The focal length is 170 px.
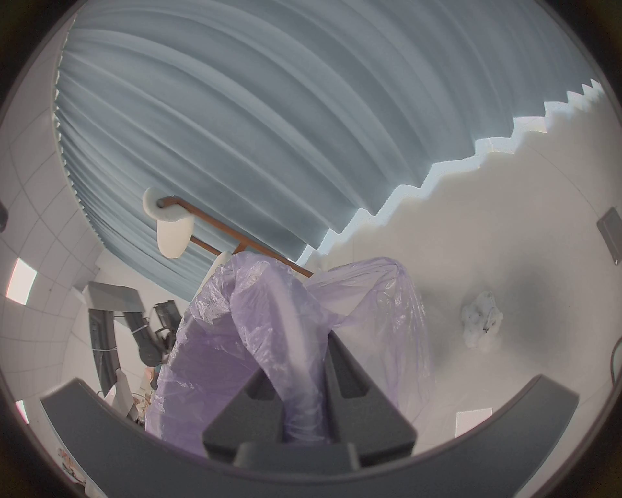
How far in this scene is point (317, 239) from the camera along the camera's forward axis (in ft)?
2.937

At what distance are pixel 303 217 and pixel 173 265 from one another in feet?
5.807

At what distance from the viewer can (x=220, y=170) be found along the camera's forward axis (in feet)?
2.137

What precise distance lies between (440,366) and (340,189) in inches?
27.79

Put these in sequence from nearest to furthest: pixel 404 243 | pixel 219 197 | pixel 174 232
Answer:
pixel 404 243 → pixel 174 232 → pixel 219 197

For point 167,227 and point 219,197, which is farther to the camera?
point 219,197

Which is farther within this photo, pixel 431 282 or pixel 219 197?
pixel 219 197

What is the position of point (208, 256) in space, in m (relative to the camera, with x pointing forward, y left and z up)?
(1.245, 0.837, -0.066)

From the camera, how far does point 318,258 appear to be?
0.898m

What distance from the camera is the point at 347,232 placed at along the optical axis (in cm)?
79.7

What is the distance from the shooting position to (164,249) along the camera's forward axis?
0.669 meters

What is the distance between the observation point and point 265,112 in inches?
16.98

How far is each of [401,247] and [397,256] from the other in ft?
0.111

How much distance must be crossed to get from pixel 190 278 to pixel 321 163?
2.022 meters

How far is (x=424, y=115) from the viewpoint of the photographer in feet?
1.257

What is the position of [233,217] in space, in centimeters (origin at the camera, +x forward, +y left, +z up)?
(84.5, 41.4, 16.7)

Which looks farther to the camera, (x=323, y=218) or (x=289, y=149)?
(x=323, y=218)

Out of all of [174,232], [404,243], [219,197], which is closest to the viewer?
[404,243]

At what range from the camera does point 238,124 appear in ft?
1.687

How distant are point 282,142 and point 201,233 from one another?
0.739 metres

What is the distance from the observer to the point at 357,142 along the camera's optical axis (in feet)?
1.761

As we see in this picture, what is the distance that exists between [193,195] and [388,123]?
92.2 cm

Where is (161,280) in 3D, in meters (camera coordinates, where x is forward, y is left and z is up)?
(2.033, 2.294, -0.494)
